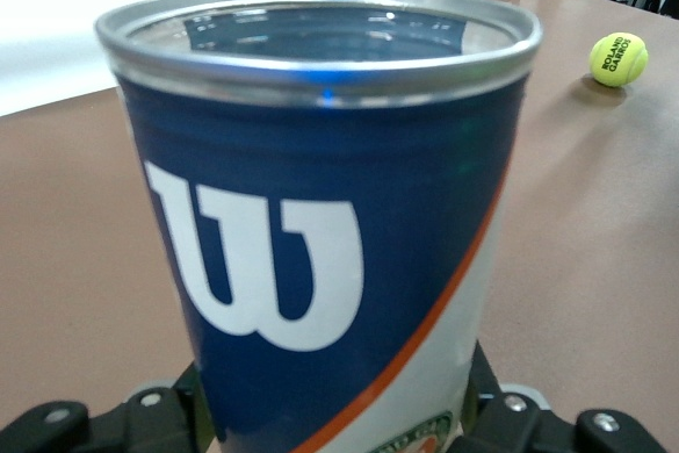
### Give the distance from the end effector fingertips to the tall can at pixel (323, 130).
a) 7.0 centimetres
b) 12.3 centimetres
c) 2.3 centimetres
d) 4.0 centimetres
b)

